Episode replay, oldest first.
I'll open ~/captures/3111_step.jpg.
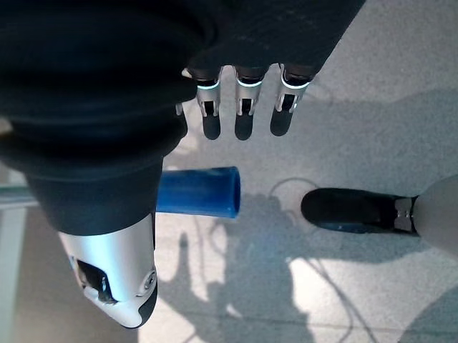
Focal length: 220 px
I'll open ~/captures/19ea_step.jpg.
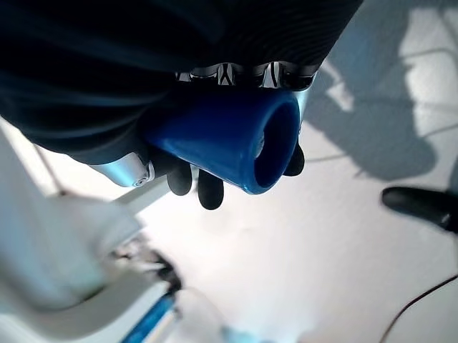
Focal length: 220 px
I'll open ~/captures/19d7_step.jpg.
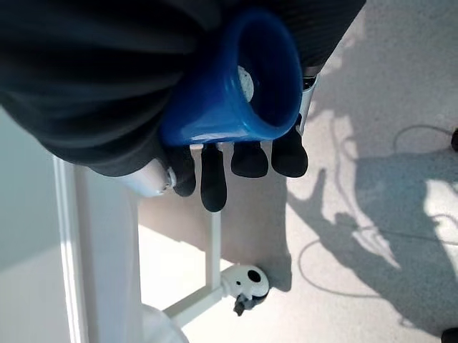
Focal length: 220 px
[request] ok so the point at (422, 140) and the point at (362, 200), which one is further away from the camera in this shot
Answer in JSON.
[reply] {"result": "point at (362, 200)"}
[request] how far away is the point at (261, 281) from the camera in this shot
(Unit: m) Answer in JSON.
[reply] {"result_m": 0.654}
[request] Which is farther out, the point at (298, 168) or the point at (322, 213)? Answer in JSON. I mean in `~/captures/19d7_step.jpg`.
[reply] {"result": "point at (322, 213)"}
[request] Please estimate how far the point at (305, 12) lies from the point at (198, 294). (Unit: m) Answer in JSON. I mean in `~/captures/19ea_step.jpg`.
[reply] {"result_m": 1.157}
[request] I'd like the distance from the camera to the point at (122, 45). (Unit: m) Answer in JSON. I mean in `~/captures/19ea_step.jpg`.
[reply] {"result_m": 0.045}
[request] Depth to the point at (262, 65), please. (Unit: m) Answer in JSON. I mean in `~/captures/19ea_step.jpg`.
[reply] {"result_m": 0.091}
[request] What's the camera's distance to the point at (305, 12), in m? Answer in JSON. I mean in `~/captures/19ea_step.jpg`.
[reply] {"result_m": 0.068}
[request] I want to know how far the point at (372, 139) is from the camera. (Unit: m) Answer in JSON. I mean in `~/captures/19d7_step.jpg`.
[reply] {"result_m": 0.487}
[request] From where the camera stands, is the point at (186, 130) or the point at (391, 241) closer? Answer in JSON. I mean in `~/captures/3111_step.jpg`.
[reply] {"result": "point at (186, 130)"}
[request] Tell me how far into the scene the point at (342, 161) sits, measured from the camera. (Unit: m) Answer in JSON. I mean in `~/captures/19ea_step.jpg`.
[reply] {"result_m": 0.517}
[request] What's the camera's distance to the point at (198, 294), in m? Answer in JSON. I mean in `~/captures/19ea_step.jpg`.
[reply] {"result_m": 1.063}
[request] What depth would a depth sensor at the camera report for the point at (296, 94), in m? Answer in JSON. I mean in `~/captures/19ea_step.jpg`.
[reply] {"result_m": 0.105}
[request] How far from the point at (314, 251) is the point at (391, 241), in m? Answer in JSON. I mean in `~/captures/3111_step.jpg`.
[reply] {"result_m": 0.133}
